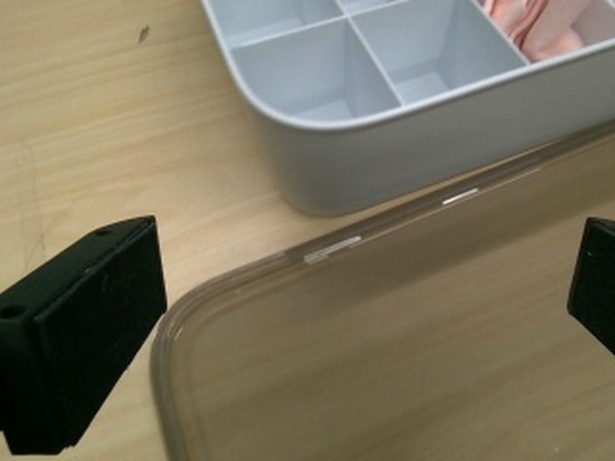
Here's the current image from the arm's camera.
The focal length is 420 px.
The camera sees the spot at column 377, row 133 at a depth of 5.9 inches.
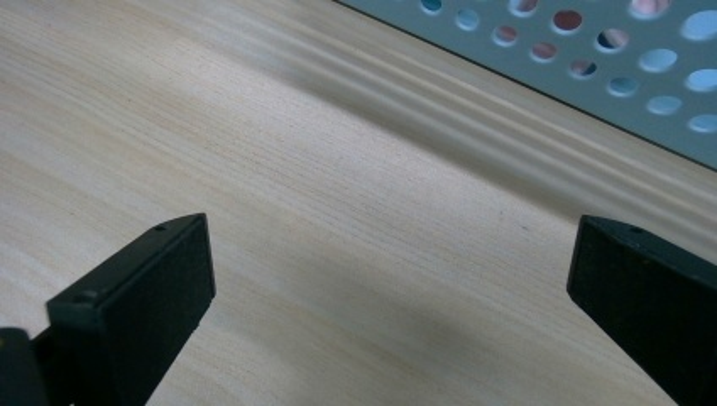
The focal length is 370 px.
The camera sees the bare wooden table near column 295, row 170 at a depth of 5.7 inches.
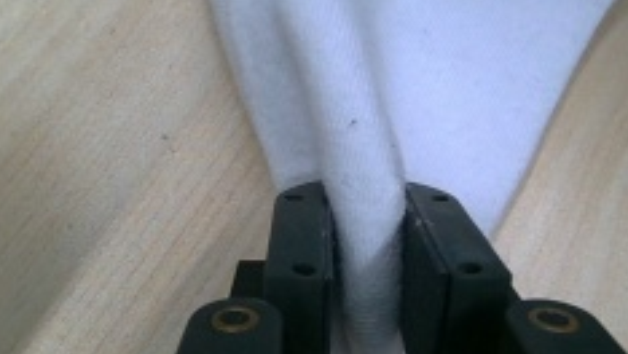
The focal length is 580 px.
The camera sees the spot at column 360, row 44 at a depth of 3.6 inches.
